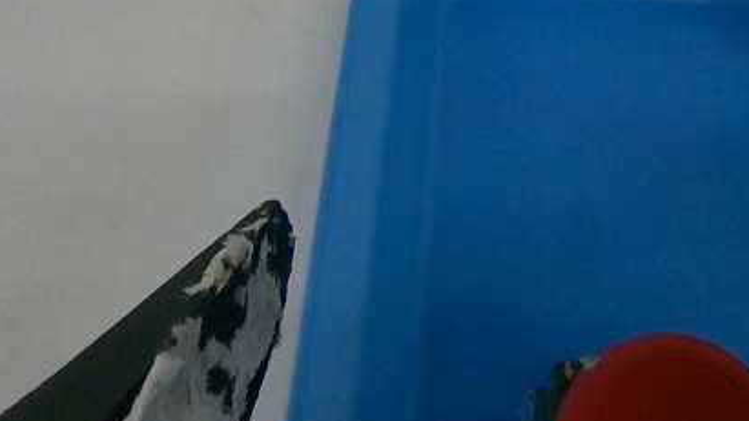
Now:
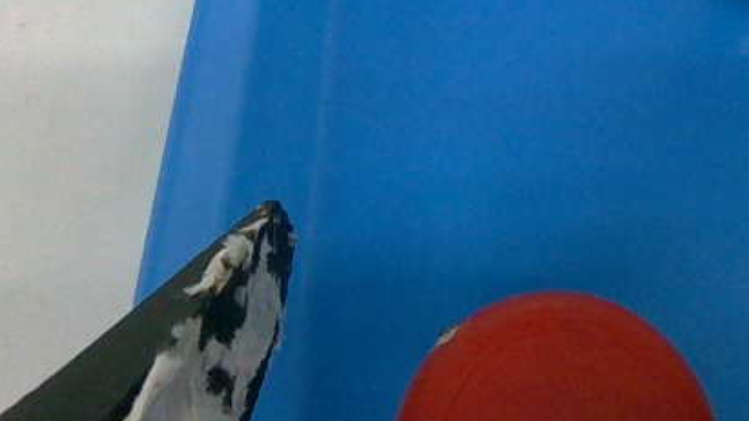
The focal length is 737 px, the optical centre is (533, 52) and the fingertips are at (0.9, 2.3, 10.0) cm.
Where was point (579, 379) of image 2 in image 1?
[692, 401]
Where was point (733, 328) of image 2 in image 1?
out of view
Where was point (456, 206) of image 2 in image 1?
[545, 253]
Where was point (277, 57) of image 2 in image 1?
[402, 119]
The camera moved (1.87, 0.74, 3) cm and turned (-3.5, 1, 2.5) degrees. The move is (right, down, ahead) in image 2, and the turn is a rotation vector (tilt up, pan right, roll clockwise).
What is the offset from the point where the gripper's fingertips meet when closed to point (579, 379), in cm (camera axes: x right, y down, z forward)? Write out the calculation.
Same point in image 1: (692, 401)
Lens distortion: small
Corrected for the turn = (692, 401) rotated by (3.5, -1, -2.5) degrees = (688, 340)
Disparity in x = 688 - 579 = 109 px
Pixels from centre = 688 - 533 = 155 px
Depth = (focal length * move right - pixels from centre * move ahead) / disparity = (737 * 1.87 - 155 * 3) / 109 = (1378.19 - 465) / 109 = 913.19 / 109 = 8.4 cm
Right of the camera = (x - centre x) * depth / focal length = (579 - 533) * 8.4 / 737 = 0.5 cm
Down from the camera = (y - centre y) * depth / focal length = (379 - 52) * 8.4 / 737 = 3.7 cm
Offset = (right, down, depth) - fingertips = (0.5, 3.7, 8.4) - (0.9, 2.3, 10.0) = (-0.4, 1.4, -1.6) cm
Would closing now pinch that exact spot? yes
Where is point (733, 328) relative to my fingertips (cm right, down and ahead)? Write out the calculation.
Same point in image 1: out of view, so can't triangulate
Estimated depth ≈ 15.7 cm
Right of the camera = (x - centre x) * depth / focal length = (733 - 533) * 15.7 / 737 = 4.3 cm
Down from the camera = (y - centre y) * depth / focal length = (328 - 52) * 15.7 / 737 = 5.9 cm
Offset = (right, down, depth) - fingertips = (4.3, 5.9, 15.7) - (0.9, 2.3, 10.0) = (3.4, 3.6, 5.7) cm
Would closing now pinch that exact spot? no
